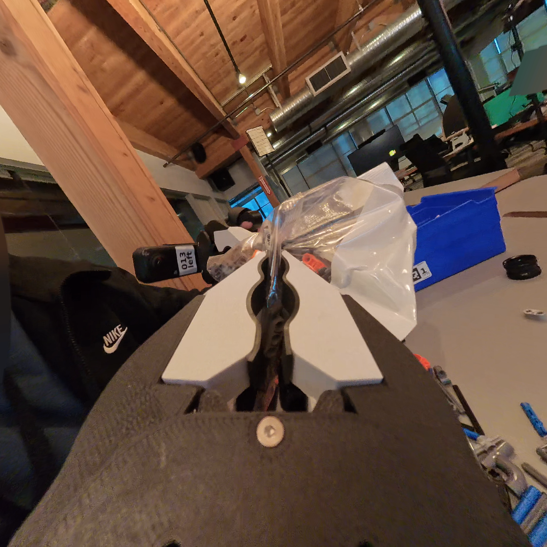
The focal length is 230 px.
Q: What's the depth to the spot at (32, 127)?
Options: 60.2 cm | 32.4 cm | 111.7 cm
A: 60.2 cm
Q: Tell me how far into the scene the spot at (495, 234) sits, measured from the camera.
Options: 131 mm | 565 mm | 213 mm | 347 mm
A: 347 mm
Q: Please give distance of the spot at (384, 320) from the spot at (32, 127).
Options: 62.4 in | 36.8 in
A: 36.8 in
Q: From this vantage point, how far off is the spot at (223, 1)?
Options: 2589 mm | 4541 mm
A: 2589 mm
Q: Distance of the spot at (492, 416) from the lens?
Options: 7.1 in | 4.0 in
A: 7.1 in
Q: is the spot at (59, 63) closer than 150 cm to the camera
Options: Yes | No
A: Yes
